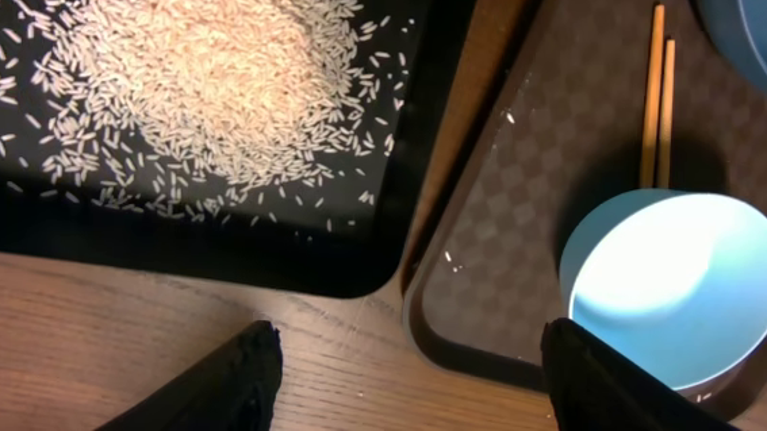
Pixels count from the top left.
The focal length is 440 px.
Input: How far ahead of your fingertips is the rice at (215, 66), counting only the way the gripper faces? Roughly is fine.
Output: Close to 14 centimetres.
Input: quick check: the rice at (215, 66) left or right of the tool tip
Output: That's left.
